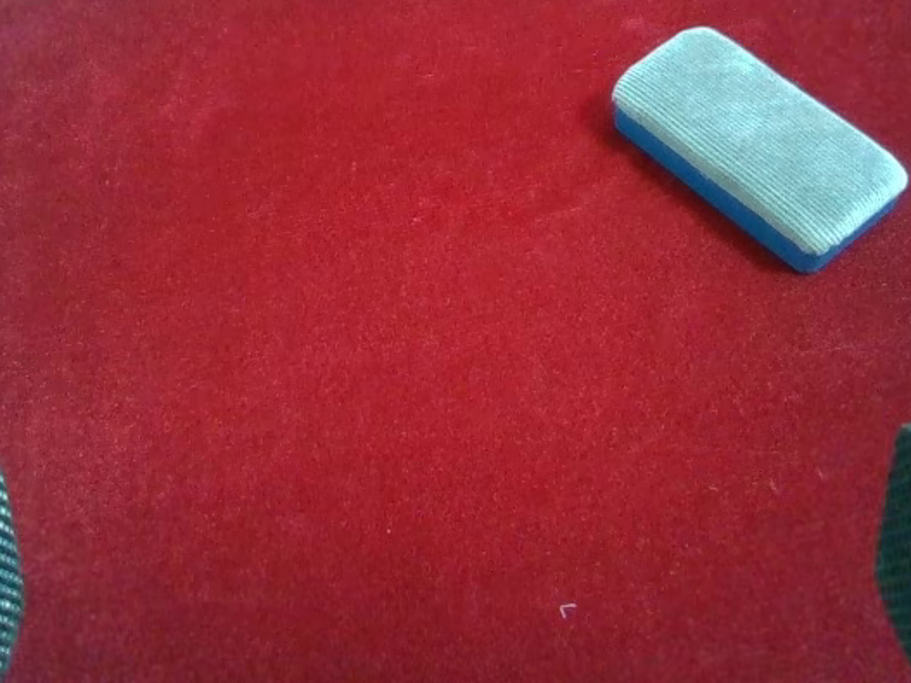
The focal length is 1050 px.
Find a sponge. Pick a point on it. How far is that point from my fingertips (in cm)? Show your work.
Where the fingertips would meet: pixel (449, 515), depth ~ 12.0 cm
Sponge: pixel (759, 142), depth ~ 40.9 cm
Forward = object depth - fingertip depth = 40.9 - 12.0 = 28.9 cm
Right of the fingertips ~ 12.8 cm
Down from the fingertips ~ -7.7 cm
Total distance = sqrt(forward**2 + right**2 + down**2) = sqrt(28.9**2 + 12.8**2 + (-7.7)**2) = 32.5 cm
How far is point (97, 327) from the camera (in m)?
0.425
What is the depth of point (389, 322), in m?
0.414
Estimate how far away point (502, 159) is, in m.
0.453
